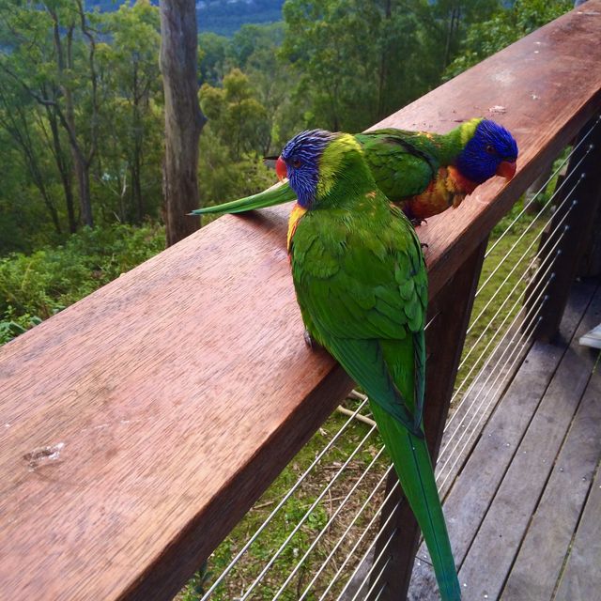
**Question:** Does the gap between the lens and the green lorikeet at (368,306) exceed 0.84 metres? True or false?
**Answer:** False

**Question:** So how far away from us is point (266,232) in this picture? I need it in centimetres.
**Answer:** 52.4 centimetres from the camera.

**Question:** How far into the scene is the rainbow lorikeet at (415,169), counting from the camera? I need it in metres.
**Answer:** Maybe 0.580 metres.

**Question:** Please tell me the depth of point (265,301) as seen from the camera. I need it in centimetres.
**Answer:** Looks like 46.0 centimetres.

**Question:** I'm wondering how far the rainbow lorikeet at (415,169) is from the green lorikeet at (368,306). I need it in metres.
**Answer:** The distance is about 0.164 metres.

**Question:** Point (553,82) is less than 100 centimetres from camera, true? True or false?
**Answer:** True

